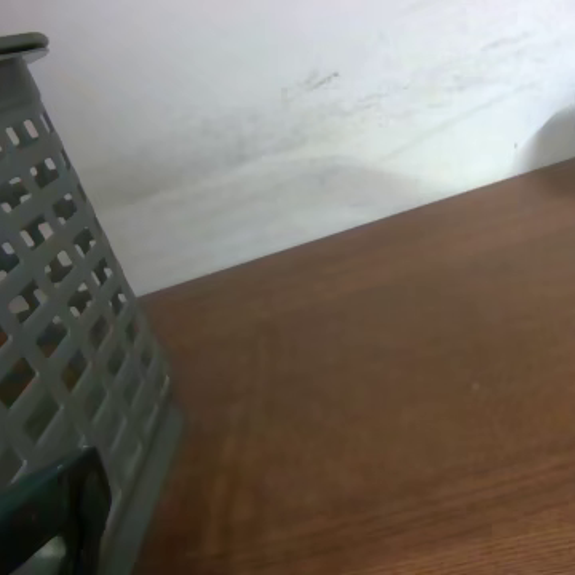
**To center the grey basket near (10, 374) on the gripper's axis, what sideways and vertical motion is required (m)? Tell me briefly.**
The gripper should go 0.167 m left and 0.071 m down.

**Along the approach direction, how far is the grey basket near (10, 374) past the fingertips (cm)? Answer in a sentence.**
Along the gripper's pointing direction, the grey basket near (10, 374) lies ahead of the fingertips by 12.9 cm.

